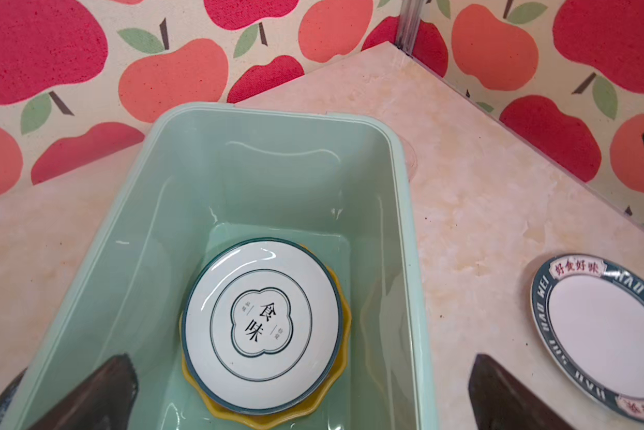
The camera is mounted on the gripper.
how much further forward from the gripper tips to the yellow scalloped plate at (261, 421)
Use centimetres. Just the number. 14.2
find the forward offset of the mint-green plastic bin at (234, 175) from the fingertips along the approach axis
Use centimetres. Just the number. 32.5
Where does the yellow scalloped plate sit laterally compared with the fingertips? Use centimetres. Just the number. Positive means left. 3.6
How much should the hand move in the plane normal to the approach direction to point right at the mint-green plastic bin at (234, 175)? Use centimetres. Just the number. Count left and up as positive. [7.9, -11.0]
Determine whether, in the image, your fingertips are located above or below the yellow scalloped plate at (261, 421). above
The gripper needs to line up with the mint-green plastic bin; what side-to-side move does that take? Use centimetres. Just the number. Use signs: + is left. 7.9
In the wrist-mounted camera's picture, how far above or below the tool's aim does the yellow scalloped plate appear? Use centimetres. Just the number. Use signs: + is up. -27.1
